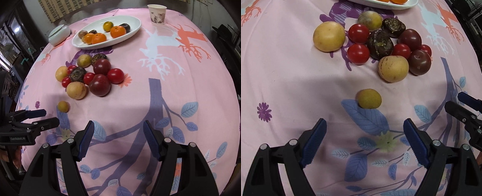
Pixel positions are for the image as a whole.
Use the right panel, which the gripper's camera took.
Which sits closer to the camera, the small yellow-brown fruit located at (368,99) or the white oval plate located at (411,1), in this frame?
the small yellow-brown fruit
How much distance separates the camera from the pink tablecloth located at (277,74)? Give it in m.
0.128 m
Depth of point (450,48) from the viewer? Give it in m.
0.214 m
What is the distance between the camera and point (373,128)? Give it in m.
0.147 m
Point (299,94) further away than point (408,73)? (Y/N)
N
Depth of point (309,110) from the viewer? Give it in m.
0.133 m
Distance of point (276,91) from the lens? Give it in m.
0.125 m
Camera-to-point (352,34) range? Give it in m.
0.142 m
